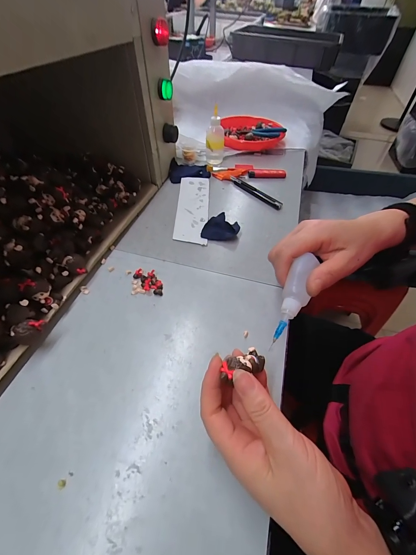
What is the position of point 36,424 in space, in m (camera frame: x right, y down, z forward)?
(-0.156, 0.134, 0.232)

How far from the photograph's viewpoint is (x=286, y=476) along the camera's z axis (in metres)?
0.159

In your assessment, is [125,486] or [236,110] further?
[236,110]

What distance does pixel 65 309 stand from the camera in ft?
1.023

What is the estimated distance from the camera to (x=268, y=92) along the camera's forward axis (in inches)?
29.13

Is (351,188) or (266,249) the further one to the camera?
(351,188)

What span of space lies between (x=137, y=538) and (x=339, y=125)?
2.506m

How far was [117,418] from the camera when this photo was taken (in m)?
0.237

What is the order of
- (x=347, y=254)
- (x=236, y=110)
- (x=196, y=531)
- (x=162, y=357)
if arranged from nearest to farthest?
(x=196, y=531)
(x=347, y=254)
(x=162, y=357)
(x=236, y=110)

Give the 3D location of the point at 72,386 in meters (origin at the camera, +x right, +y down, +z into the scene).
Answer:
(-0.135, 0.109, 0.254)

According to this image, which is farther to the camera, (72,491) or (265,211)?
(265,211)

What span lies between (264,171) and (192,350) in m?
0.426

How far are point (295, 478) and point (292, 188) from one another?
0.486 meters

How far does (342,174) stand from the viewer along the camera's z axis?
2.722 ft

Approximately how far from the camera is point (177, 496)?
199mm

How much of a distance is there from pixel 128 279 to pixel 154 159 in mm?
245

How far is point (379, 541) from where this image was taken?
156 millimetres

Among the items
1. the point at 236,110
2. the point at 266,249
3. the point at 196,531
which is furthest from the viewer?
the point at 236,110

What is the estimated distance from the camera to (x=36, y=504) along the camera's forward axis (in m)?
0.197

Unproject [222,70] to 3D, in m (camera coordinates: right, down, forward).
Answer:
(0.043, -0.590, 0.711)

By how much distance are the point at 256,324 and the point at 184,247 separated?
165mm

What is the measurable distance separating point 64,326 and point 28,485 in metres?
0.144

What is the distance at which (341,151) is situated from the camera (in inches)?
65.78
